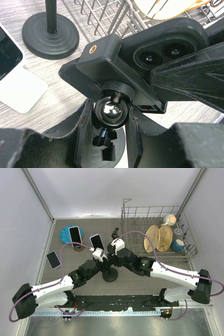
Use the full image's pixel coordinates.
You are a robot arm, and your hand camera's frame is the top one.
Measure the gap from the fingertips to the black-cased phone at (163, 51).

I'd put it at 0.079 metres.

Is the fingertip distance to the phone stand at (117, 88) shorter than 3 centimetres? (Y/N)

N

